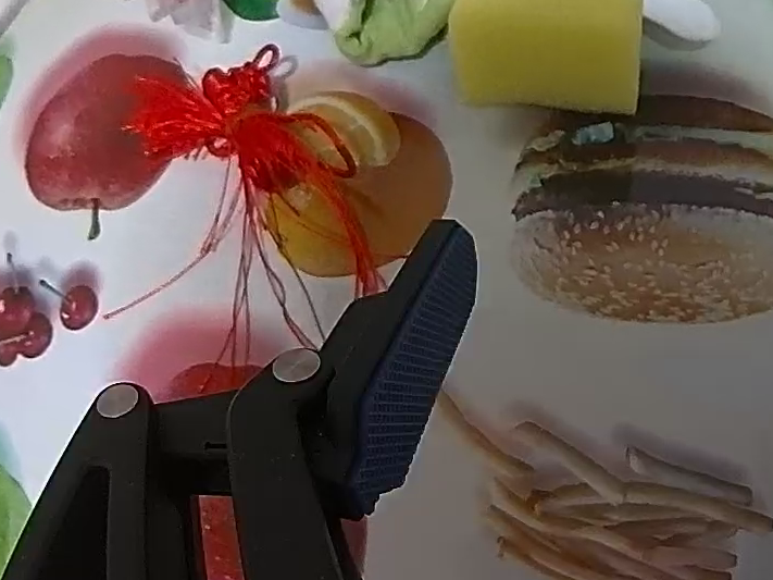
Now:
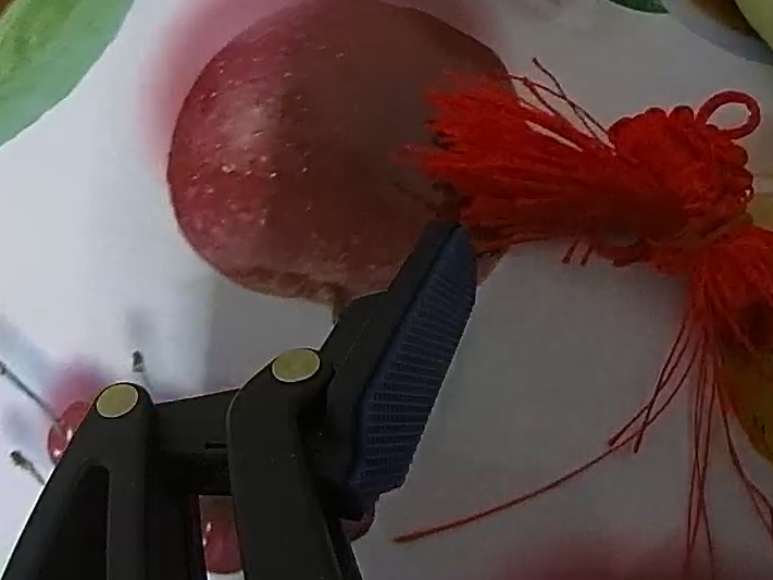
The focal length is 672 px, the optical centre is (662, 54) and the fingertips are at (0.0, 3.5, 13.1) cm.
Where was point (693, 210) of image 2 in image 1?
[230, 110]
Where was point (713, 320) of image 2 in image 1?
[258, 177]
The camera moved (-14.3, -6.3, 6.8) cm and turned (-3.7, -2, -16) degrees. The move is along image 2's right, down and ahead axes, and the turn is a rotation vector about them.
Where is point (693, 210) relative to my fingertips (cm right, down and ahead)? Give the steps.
Match in image 1: (230, 110)
Lens distortion: too large to triangulate
Depth by eye: about 12.9 cm
Right of the camera = (x - centre x) * depth / focal length = (693 - 662) * 12.9 / 672 = 0.6 cm
Down from the camera = (y - centre y) * depth / focal length = (210 - 54) * 12.9 / 672 = 3.0 cm
Offset = (right, down, depth) - fingertips = (0.6, 3.0, 12.9) - (0.0, 3.5, 13.1) = (0.6, -0.5, -0.2) cm
Between the fingers? yes
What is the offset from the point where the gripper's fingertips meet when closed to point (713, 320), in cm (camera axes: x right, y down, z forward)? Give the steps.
Match in image 1: (258, 177)
Lens distortion: too large to triangulate
Depth by eye: about 13.1 cm
Right of the camera: about 1.1 cm
Down from the camera: about 5.5 cm
Offset = (right, down, depth) - fingertips = (1.1, 5.5, 13.1) - (0.0, 3.5, 13.1) = (1.1, 2.0, 0.0) cm
Between the fingers? no
